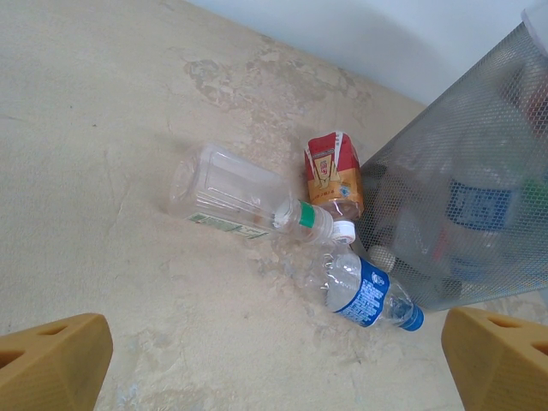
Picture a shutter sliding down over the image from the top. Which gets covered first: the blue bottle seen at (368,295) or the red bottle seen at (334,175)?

The red bottle.

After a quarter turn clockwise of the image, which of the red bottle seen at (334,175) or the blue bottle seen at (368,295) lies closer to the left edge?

The blue bottle.

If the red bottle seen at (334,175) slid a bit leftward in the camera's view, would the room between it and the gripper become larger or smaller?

Smaller.

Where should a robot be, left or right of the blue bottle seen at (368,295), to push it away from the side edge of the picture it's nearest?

Right.

